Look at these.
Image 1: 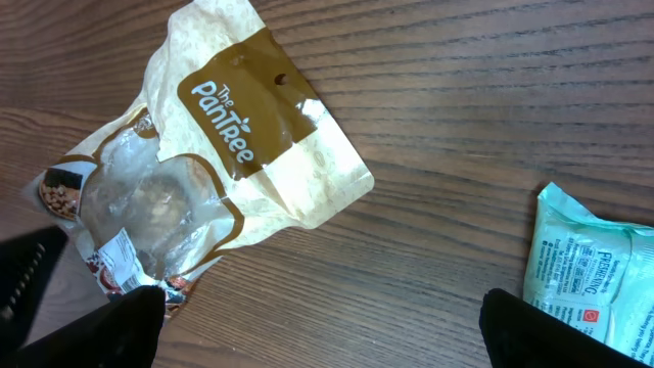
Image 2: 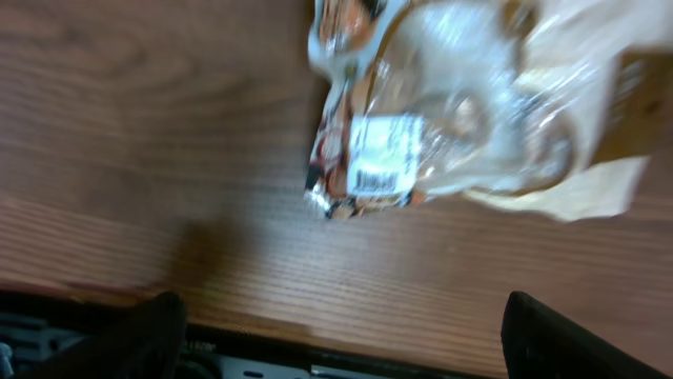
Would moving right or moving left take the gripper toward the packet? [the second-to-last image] Left.
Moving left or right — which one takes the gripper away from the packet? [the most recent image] Left.
